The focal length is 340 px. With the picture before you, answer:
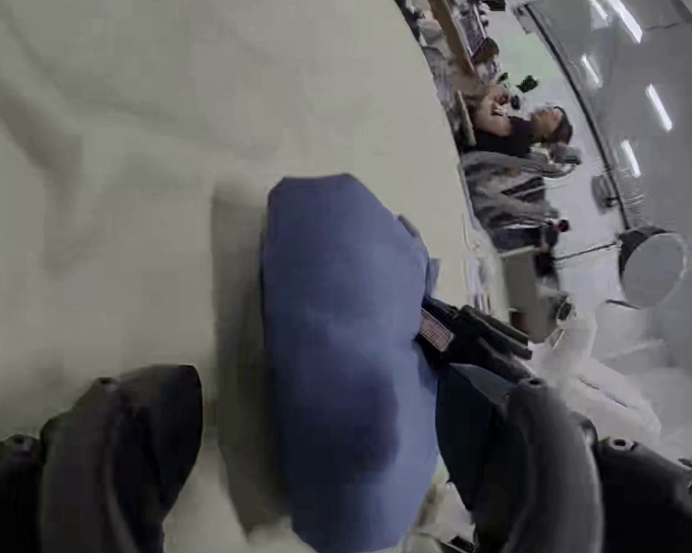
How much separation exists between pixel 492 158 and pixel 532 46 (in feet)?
14.213

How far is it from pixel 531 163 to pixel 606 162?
7.717 meters

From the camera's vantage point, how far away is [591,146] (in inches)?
263.27

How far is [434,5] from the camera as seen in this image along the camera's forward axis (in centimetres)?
113.6

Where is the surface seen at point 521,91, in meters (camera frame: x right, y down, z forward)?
(2.272, -2.196, 3.555)

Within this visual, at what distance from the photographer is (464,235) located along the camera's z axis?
684mm

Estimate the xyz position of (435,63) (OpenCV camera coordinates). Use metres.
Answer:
(0.464, -1.011, 1.425)

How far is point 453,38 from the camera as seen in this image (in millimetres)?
1342

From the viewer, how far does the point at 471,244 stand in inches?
29.42

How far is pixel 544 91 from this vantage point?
378.5 cm

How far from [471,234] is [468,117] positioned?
86.2cm

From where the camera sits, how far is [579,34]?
5.884m

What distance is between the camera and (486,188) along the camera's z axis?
213.4cm

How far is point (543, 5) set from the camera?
6295 millimetres

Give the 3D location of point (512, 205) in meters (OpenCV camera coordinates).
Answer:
(1.133, -0.438, 2.140)
